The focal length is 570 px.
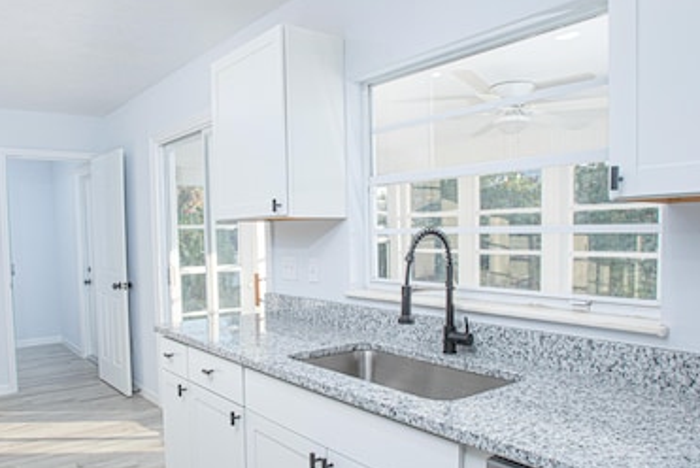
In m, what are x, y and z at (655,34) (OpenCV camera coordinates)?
(0.62, -0.40, 1.29)

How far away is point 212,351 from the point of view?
7.06 ft

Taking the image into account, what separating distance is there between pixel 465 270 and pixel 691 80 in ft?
3.54

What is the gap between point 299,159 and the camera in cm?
240

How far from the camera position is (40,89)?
408 centimetres

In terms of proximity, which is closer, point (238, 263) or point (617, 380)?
point (617, 380)

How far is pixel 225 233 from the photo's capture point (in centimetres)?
396

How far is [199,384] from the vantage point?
2294mm

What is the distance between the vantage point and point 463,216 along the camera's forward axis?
222 cm

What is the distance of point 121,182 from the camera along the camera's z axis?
4.50 metres

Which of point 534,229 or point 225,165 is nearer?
point 534,229

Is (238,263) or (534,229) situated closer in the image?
(534,229)

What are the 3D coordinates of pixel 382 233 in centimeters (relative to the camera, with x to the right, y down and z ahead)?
(13, 0, 252)

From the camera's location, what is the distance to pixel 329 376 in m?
1.67

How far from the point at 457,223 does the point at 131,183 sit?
3257mm

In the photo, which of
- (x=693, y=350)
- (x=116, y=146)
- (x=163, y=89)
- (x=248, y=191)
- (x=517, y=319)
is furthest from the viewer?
(x=116, y=146)

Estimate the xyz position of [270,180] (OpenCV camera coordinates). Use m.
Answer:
(-0.35, -0.22, 2.44)

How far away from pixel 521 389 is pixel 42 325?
6550 mm

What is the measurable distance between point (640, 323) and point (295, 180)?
1356 mm

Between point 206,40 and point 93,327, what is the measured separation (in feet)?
12.5

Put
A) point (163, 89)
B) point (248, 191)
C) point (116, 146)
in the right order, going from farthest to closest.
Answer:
point (116, 146)
point (163, 89)
point (248, 191)

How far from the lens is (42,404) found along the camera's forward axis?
167 inches

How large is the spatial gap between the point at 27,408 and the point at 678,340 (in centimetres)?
437
